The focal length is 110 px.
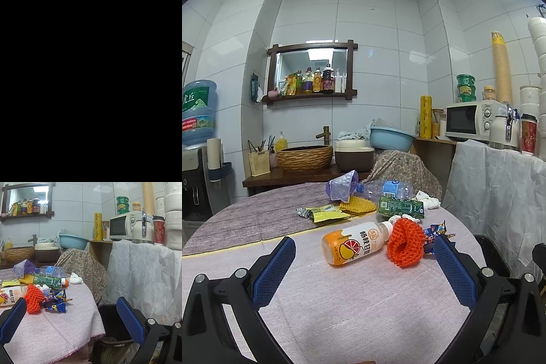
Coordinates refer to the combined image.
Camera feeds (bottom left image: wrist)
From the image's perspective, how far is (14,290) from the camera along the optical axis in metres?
0.296

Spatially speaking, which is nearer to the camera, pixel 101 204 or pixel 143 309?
pixel 143 309

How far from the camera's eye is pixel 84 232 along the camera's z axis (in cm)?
147.3

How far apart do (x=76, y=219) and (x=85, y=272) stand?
78.9 centimetres

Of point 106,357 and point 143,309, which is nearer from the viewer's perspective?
point 106,357

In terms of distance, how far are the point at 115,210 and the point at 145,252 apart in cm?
81.7

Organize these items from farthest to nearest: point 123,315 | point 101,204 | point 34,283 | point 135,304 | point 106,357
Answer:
point 101,204
point 135,304
point 106,357
point 34,283
point 123,315

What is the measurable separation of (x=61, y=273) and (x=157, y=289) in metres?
0.497

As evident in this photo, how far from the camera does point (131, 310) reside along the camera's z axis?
95 millimetres

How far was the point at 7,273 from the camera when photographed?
577 mm

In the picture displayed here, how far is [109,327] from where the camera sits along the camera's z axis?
69.1cm

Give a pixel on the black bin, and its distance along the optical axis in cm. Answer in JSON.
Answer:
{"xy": [109, 323], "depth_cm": 68.0}

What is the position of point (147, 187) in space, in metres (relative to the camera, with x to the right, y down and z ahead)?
(0.641, -0.853, 0.785)

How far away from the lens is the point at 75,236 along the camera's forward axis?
1.059m

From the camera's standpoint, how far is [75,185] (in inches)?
48.27

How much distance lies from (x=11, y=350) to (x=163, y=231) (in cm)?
81.1

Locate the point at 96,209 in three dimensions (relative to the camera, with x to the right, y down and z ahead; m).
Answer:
(0.114, -0.906, 1.436)

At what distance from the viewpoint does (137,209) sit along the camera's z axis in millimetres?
834
